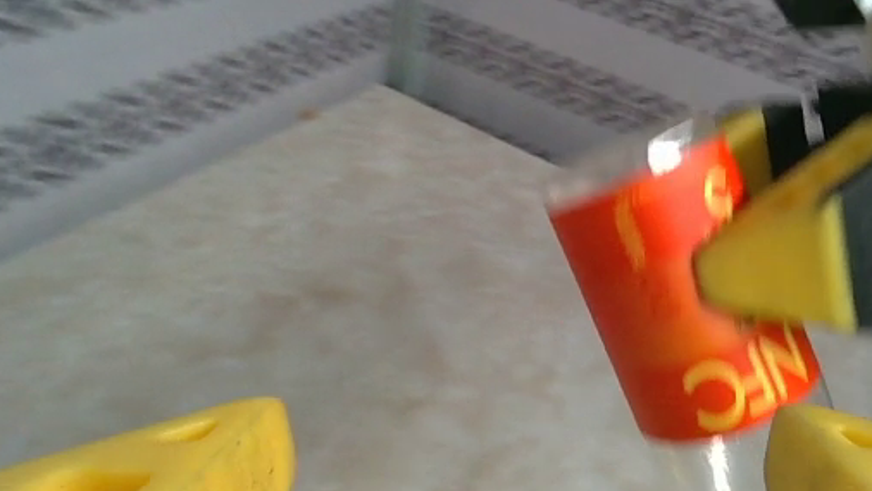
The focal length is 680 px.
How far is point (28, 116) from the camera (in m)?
0.532
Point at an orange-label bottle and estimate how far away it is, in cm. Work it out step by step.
Location: (702, 372)
Opposite edges: (637, 177), (744, 429)
Apparent size = sqrt((744 - 637)^2 + (429 - 177)^2) = 274 px
Real size: about 7.4 cm
Depth = focal length * real size / apparent size = 680 * 7.4 / 274 = 18.4 cm
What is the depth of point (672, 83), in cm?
78.3
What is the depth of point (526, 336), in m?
0.586
